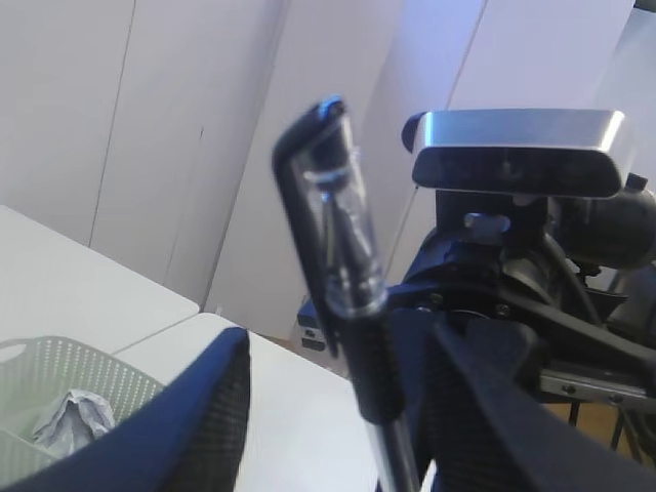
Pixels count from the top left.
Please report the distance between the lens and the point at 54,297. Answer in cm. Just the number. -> 88.2
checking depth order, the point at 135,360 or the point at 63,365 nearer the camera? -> point at 63,365
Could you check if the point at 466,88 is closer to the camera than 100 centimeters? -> no
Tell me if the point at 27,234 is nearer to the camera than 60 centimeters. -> no
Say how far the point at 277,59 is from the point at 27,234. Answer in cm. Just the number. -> 125.1
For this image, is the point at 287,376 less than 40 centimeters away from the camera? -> no
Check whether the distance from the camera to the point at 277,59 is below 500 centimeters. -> yes
